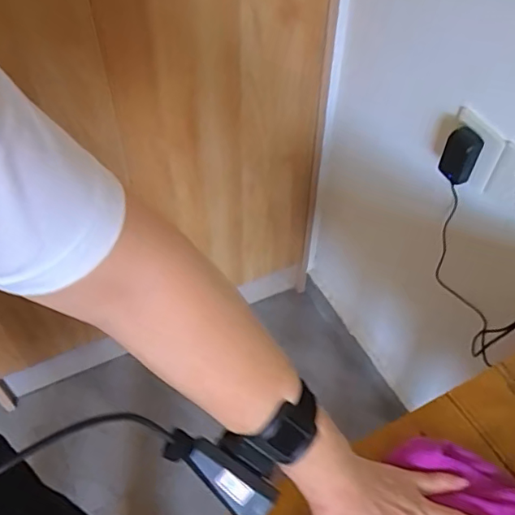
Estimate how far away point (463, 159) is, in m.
0.720
